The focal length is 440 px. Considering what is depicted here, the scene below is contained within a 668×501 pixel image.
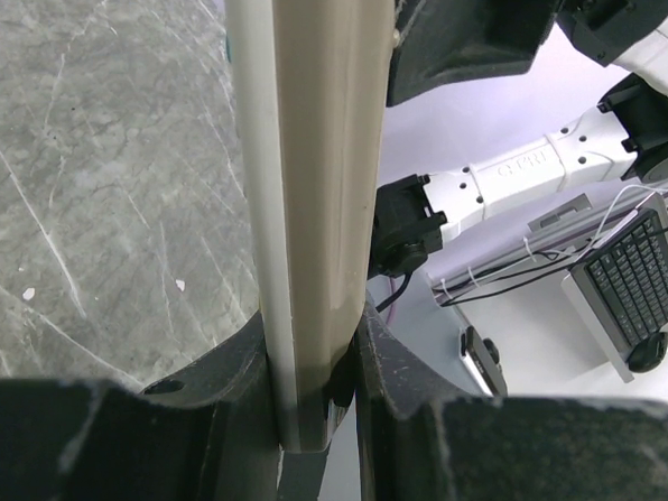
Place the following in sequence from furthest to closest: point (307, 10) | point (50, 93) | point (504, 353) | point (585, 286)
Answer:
point (504, 353), point (585, 286), point (50, 93), point (307, 10)

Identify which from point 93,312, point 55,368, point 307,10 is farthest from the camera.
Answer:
point 93,312

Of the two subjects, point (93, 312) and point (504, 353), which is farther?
point (504, 353)

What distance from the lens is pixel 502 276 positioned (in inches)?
30.14

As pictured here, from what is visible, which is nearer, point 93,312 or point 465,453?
point 465,453

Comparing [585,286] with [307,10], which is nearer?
[307,10]

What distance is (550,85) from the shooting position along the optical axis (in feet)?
2.092

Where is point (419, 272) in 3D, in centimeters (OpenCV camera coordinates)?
(15.9, 4.2, 81.2)

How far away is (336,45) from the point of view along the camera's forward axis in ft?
0.188

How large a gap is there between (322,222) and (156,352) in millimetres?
267

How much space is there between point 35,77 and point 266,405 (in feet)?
1.137

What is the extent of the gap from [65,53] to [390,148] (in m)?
0.493

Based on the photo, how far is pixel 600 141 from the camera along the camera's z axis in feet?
1.326

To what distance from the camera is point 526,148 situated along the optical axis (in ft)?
1.396

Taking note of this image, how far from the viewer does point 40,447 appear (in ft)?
0.100

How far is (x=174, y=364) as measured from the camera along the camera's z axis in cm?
30.3

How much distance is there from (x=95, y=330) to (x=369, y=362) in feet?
0.788

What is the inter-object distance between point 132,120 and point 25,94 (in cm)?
8.6

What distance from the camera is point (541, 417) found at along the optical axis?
0.102ft

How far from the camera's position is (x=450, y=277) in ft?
2.668

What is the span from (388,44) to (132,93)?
0.399m

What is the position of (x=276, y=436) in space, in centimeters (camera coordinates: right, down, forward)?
(-1.3, 4.3, 10.2)

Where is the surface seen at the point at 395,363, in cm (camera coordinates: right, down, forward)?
(1.2, 2.3, 8.8)
